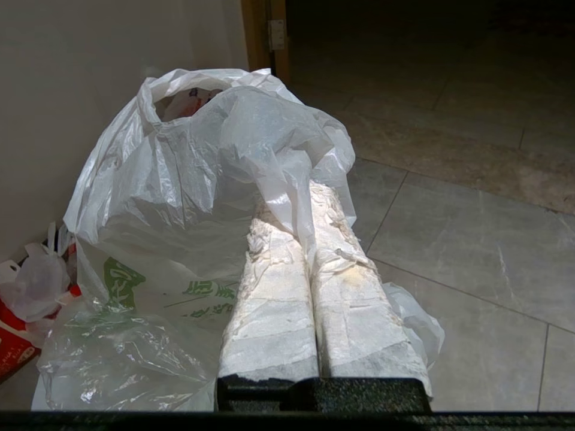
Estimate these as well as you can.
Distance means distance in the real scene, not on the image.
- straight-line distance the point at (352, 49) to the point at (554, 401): 163.0 centimetres.
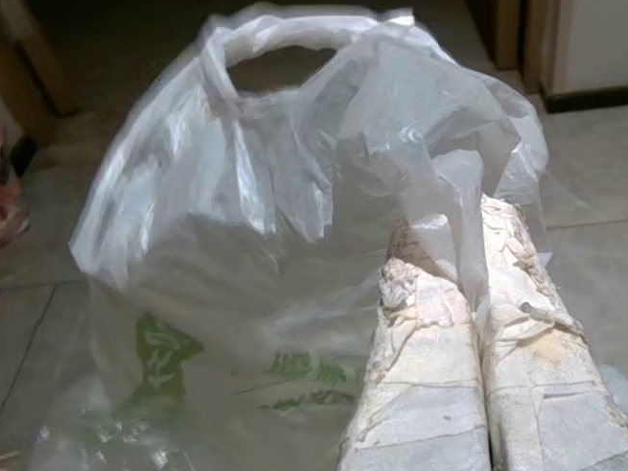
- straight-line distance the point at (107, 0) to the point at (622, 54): 171.3 centimetres.
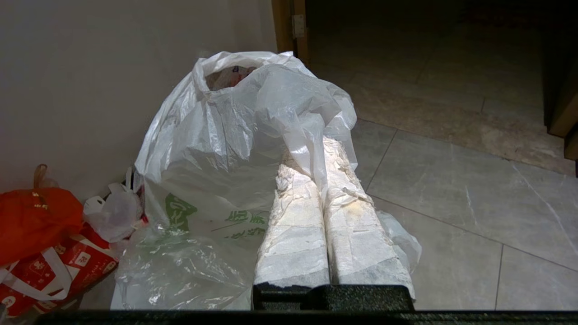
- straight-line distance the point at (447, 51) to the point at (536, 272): 129.3 centimetres.
